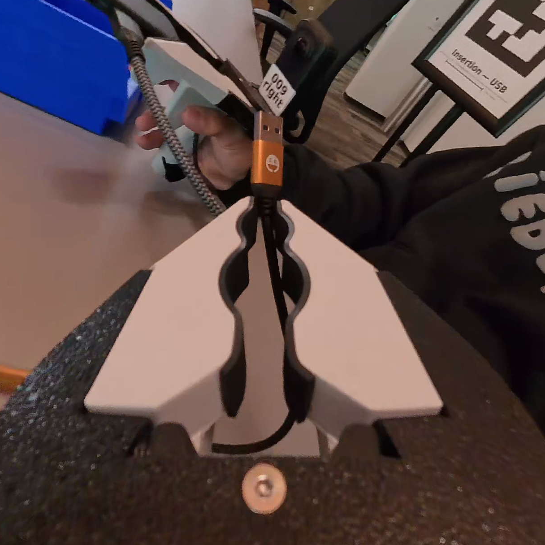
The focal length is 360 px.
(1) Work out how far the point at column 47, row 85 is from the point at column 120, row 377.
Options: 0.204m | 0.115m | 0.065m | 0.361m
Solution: 0.361m
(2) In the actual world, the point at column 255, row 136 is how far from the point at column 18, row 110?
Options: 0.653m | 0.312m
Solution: 0.312m
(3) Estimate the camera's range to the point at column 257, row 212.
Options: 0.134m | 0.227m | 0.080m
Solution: 0.134m
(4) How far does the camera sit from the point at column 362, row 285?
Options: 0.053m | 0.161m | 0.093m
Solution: 0.093m
